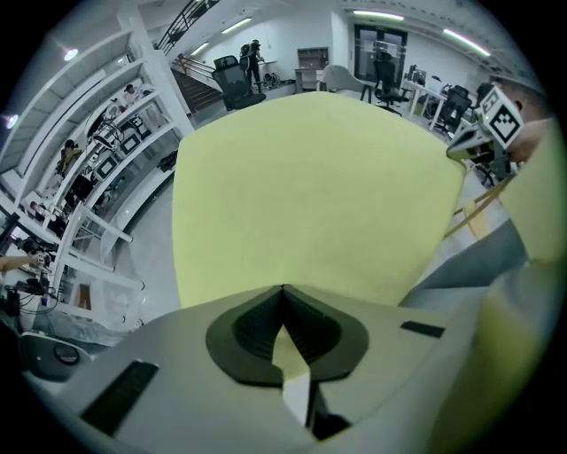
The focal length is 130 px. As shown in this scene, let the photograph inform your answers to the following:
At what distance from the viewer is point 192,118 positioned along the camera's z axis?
214.0cm

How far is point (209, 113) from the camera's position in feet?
6.434

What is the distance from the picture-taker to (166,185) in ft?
4.604

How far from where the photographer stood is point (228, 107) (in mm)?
1463
